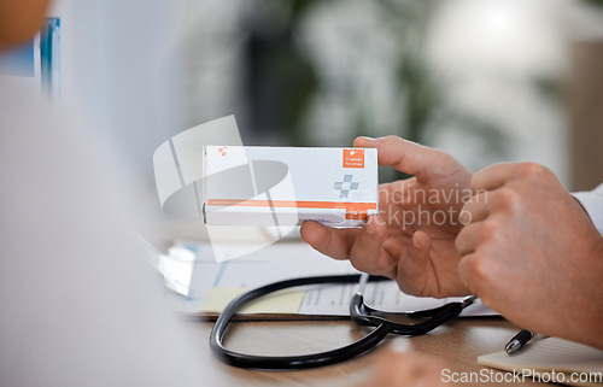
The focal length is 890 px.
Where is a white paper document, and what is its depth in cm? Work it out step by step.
Position in the image: (287, 268)
Opposite edges: (193, 275), (495, 314)
Size in pixels = √((495 - 193)² + (314 - 275)²) = 305 px
True size ≈ 27.5 cm
Depth = focal length × true size / size in pixels = 890 × 27.5 / 305 = 80.2 cm
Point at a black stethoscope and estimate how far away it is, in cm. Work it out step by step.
Position in the image: (355, 315)
Opposite edges: (210, 339), (475, 298)
Size in pixels = √((475 - 210)² + (339 - 298)²) = 268 px
True size ≈ 19.5 cm
Depth = focal length × true size / size in pixels = 890 × 19.5 / 268 = 64.8 cm
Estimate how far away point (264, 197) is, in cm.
63.7
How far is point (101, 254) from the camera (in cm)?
44.4
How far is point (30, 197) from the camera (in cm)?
43.7
